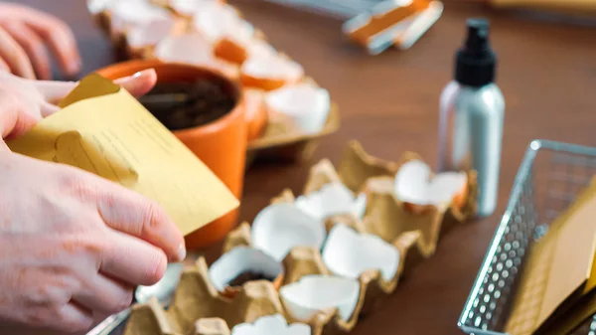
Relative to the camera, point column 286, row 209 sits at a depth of 617 mm.
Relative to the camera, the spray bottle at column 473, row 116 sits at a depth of 627 mm.
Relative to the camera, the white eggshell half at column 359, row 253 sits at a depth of 594 mm.
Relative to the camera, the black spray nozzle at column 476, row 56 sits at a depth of 608 mm.
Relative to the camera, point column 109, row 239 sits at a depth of 461 mm.
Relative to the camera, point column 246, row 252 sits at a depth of 583 mm.
